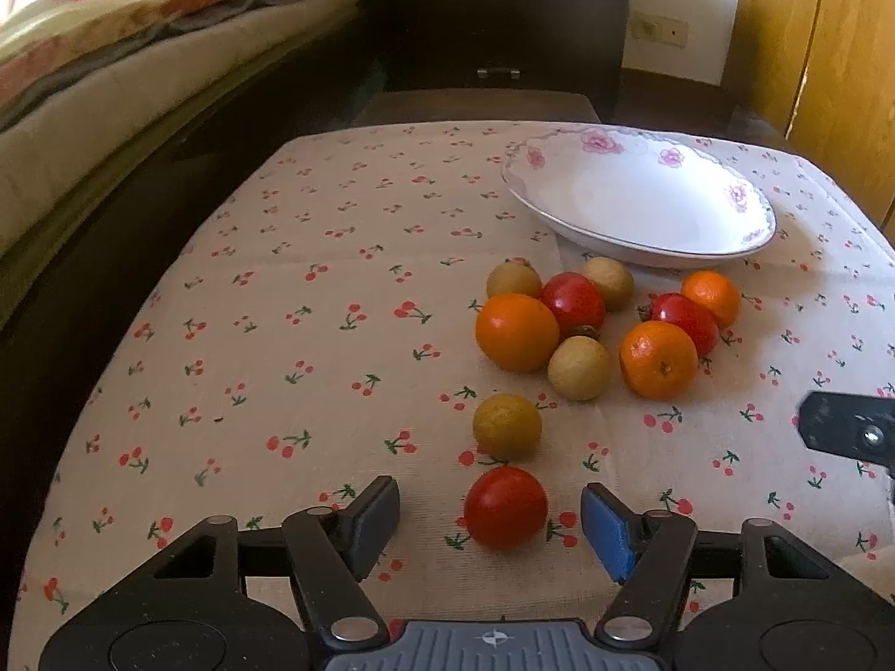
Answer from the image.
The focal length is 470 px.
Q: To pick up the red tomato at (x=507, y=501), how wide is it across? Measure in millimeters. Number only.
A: 28
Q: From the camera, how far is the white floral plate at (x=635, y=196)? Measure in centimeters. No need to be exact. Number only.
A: 30
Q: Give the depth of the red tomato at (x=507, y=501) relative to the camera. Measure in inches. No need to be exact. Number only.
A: 6
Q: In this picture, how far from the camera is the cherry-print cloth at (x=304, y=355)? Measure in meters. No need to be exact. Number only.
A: 0.21
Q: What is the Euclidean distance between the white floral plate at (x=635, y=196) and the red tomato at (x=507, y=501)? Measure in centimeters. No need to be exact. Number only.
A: 25
